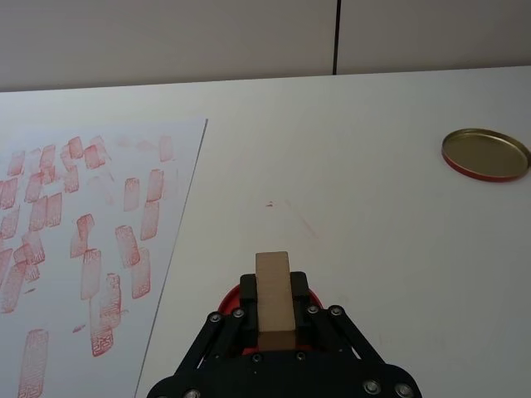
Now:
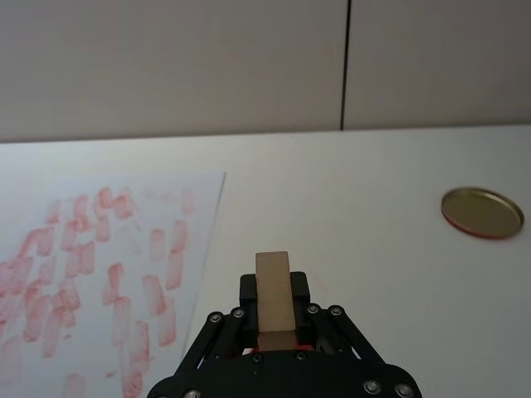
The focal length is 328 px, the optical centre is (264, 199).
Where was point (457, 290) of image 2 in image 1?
[459, 234]
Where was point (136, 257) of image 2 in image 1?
[108, 208]
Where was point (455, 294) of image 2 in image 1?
[457, 239]
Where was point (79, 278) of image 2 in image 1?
[44, 230]
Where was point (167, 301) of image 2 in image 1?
[141, 252]
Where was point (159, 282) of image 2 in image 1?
[133, 232]
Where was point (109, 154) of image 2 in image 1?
[80, 103]
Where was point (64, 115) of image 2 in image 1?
[26, 60]
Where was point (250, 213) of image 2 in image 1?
[233, 160]
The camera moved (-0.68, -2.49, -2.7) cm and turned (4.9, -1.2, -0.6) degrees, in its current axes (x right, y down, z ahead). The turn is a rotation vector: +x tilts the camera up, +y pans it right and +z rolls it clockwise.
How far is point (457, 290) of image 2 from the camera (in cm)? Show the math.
Same point in image 1: (459, 234)
Lens distortion: small
Without the rotation = (459, 234) rotated by (-4.9, 1.2, 0.6) degrees = (471, 265)
Parallax in y = 265 - 290 = -25 px
Pixels from centre = 265 - 199 = 66 px
Depth = (focal length · move down - pixels from centre · move ahead) / parallax = (328 · (-2.49) - 66 · (-2.7)) / (-25) = (-816.72 - (-178.2)) / (-25) = -638.52 / (-25) = 25.5 cm
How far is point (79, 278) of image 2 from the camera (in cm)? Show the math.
Same point in image 1: (44, 230)
Lens distortion: small
Without the rotation = (44, 230) rotated by (-4.9, 1.2, 0.6) degrees = (51, 256)
Parallax in x = 51 - 79 = -28 px
Pixels from centre = 51 - 264 = -213 px
Depth = (focal length · move right - pixels from centre · move ahead) / parallax = (328 · (-0.68) - (-213) · (-2.7)) / (-28) = (-223.04 - 575.1) / (-28) = -798.14 / (-28) = 28.5 cm
